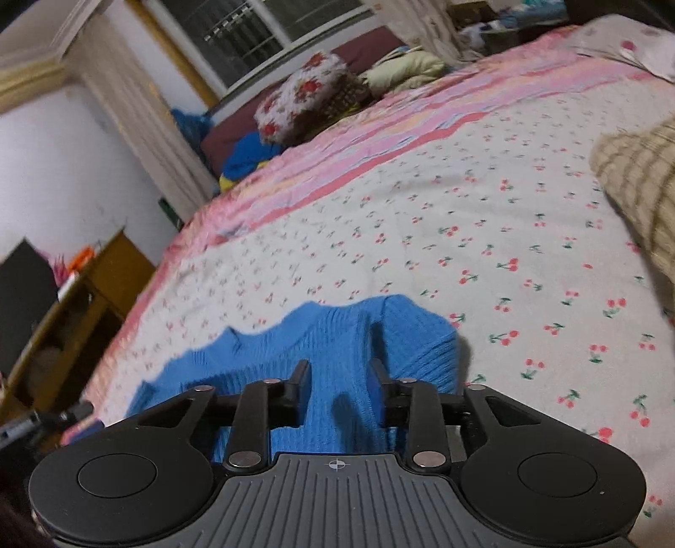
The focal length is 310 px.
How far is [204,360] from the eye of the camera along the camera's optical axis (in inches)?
13.01

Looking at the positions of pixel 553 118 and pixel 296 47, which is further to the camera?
pixel 296 47

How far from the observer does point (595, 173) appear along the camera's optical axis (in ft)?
0.713

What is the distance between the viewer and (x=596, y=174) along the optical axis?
0.212 metres

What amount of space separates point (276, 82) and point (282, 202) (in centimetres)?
172.4

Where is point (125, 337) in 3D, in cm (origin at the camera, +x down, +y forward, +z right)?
(12.1, 69.3, -56.6)

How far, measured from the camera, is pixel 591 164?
229 mm

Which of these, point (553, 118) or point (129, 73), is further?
point (129, 73)

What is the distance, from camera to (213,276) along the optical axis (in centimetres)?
54.2

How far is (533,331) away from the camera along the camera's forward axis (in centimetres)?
17.1

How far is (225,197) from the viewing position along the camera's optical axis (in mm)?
1136

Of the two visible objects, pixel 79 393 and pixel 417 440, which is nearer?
pixel 417 440

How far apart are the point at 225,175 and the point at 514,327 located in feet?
6.734

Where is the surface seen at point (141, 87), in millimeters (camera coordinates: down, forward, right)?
(-1557, 1677, -1499)

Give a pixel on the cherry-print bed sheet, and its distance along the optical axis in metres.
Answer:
(464,235), 0.275 metres

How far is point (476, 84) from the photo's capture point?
589 mm

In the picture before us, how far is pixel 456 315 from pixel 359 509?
0.633 feet

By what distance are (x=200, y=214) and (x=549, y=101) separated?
124.1 centimetres
